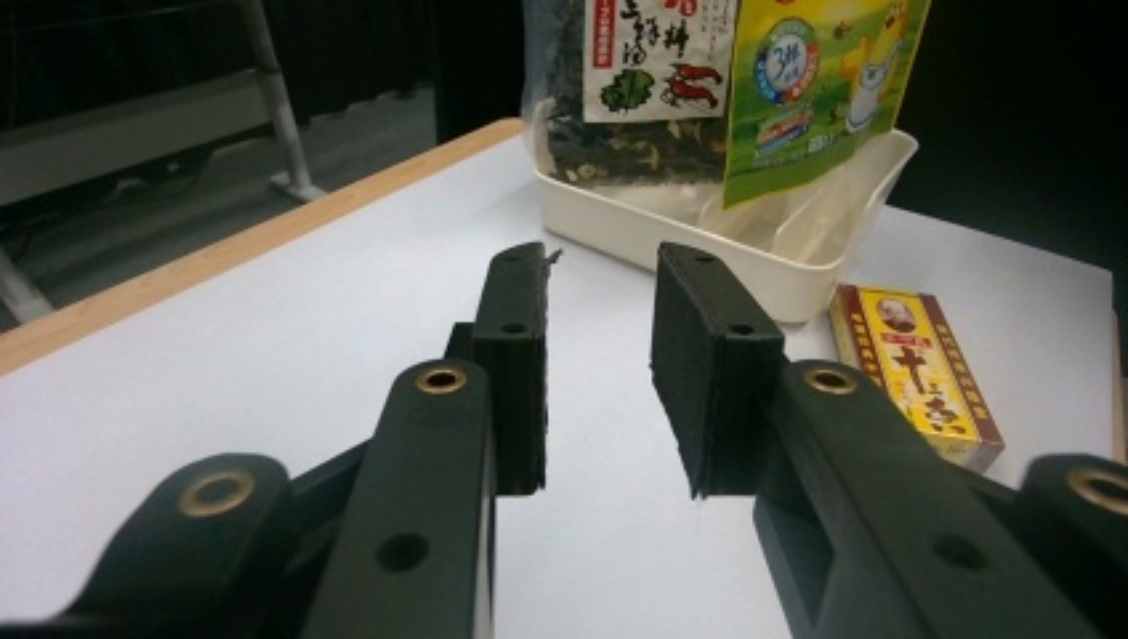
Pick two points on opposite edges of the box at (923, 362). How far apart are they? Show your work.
Actual size ≈ 12.4 cm
Edges: (843, 285), (1002, 439)
Size in pixels = sqrt((1002 - 843)^2 + (439 - 285)^2) = 221 px
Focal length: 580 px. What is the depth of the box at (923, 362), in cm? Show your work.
Depth = focal length * actual size / size in pixels = 580 * 12.4 / 221 = 32.5 cm
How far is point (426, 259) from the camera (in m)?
0.419
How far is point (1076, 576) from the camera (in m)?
0.056
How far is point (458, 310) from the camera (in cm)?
37.4
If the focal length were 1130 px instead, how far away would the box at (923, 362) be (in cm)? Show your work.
Depth = focal length * actual size / size in pixels = 1130 * 12.4 / 221 = 63.4 cm
